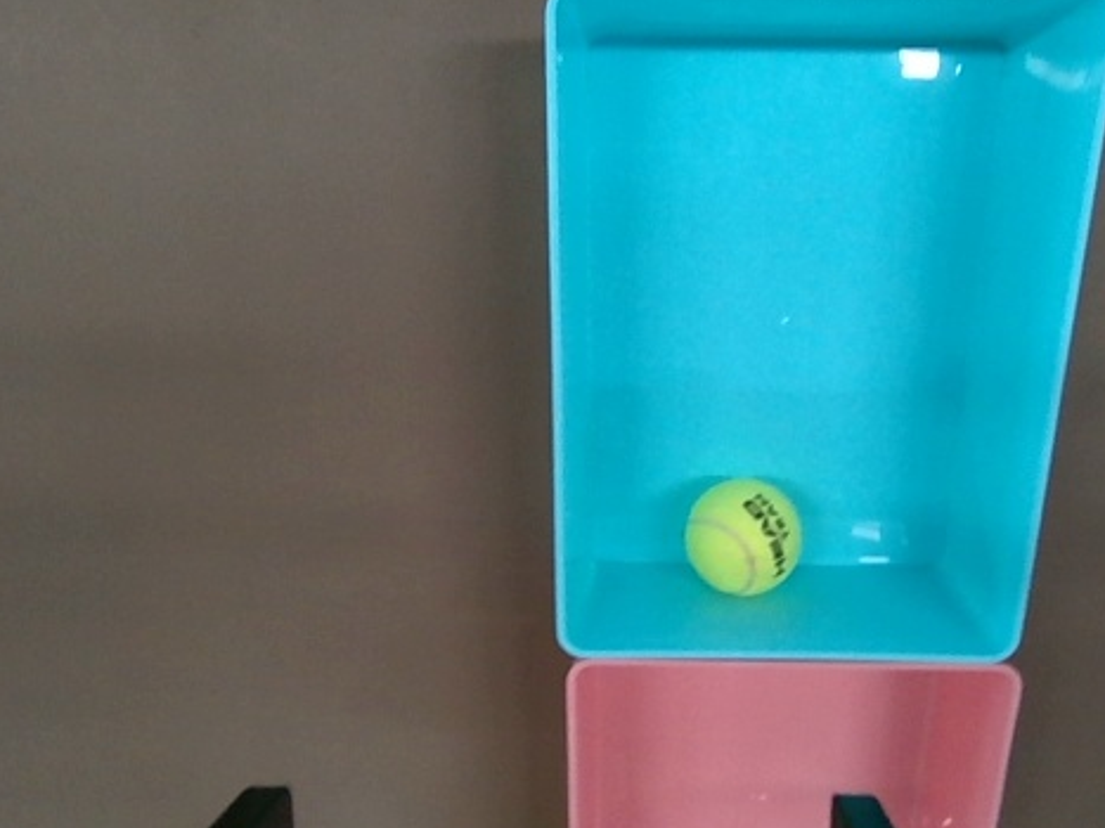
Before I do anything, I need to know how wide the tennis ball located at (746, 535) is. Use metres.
about 0.065 metres
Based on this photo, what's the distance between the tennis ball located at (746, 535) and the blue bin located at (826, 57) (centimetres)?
about 25.6 centimetres
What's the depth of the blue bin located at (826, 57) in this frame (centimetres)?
about 47.7 centimetres
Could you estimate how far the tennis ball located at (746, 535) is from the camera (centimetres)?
about 50.5 centimetres
